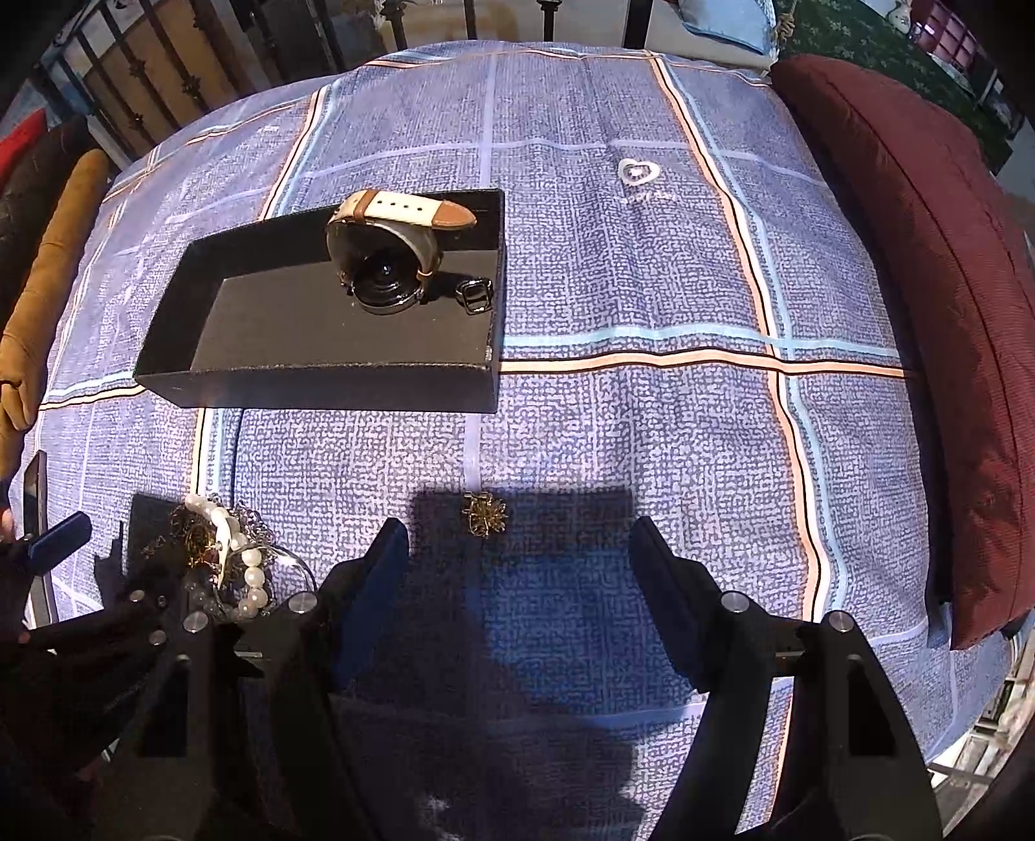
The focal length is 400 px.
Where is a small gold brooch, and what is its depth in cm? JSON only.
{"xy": [483, 515], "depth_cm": 15.8}
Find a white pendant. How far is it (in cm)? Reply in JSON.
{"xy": [218, 548], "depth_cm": 14.3}
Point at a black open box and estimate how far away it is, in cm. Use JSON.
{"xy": [323, 385], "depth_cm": 14.9}
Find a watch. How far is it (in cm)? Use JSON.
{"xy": [387, 258], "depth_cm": 18.6}
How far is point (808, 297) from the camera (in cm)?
17.5
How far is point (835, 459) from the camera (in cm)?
14.9
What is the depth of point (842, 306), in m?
0.172
